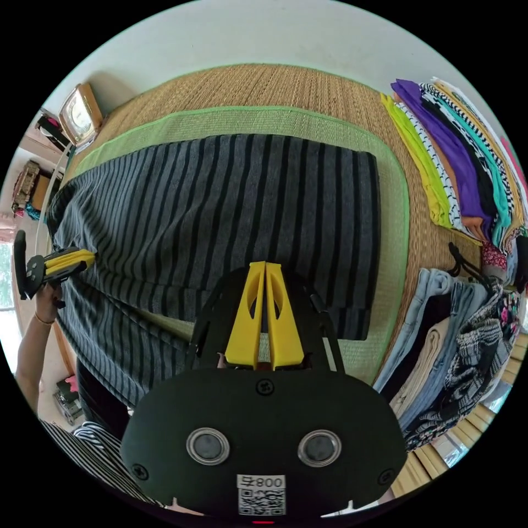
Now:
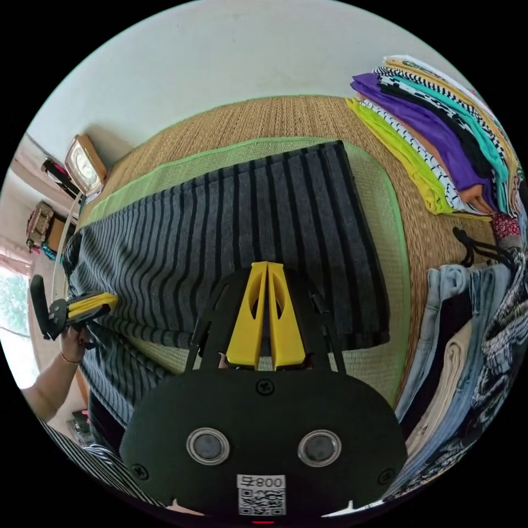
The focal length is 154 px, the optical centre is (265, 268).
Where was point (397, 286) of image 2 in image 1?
[395, 276]
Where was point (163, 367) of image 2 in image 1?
[169, 332]
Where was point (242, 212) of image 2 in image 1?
[274, 179]
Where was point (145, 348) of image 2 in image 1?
[147, 311]
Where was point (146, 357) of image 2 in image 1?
[148, 321]
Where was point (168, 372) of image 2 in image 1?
[176, 336]
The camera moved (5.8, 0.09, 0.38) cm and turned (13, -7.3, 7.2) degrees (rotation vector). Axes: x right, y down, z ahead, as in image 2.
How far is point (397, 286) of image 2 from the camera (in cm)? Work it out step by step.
Same point in image 1: (395, 276)
Lens distortion: too large to triangulate
Estimated depth ≈ 15.8 cm
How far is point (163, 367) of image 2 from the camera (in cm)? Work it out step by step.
Same point in image 1: (169, 332)
Lens distortion: too large to triangulate
Estimated depth ≈ 18.8 cm
